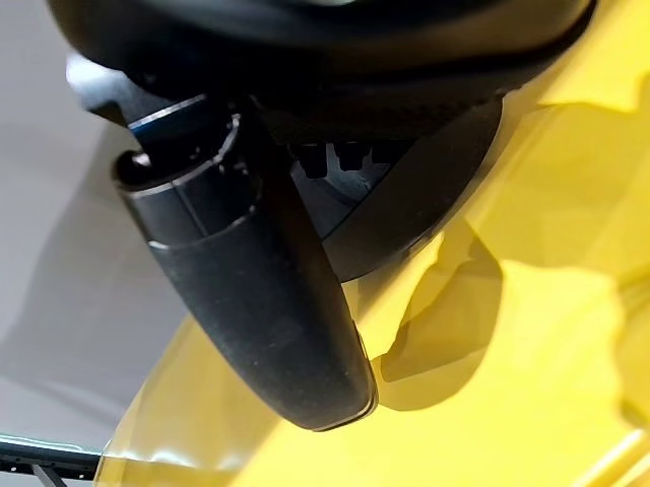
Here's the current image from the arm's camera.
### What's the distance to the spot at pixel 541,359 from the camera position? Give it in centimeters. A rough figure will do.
11 centimeters

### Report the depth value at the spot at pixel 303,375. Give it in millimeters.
71 millimeters

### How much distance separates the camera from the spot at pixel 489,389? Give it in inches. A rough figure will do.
5 inches

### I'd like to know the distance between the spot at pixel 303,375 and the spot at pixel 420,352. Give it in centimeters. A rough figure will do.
8 centimeters

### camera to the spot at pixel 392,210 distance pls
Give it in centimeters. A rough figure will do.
13 centimeters

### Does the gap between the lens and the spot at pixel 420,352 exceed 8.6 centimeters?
yes

